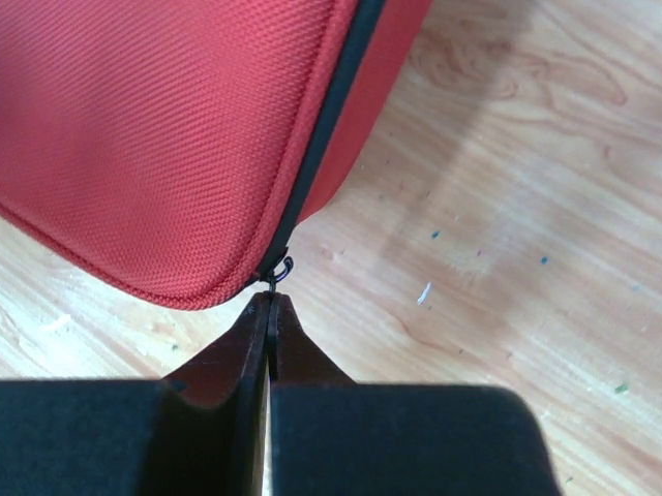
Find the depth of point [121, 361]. 10.9 inches
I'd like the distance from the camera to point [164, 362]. 10.6 inches
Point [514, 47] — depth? 7.0 inches
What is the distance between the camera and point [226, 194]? 4.7 inches
